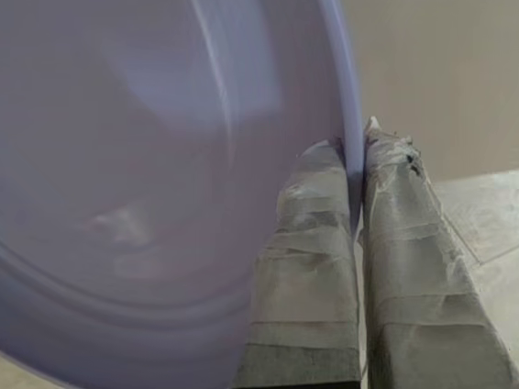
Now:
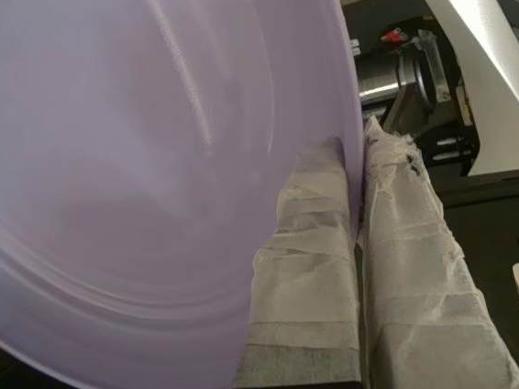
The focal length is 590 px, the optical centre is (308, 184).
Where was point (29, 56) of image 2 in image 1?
out of view
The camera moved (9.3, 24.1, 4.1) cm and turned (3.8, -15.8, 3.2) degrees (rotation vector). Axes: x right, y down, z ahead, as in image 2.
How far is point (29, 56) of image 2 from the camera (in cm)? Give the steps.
Same point in image 1: out of view, so can't triangulate
Depth by eye ~ 20.5 cm
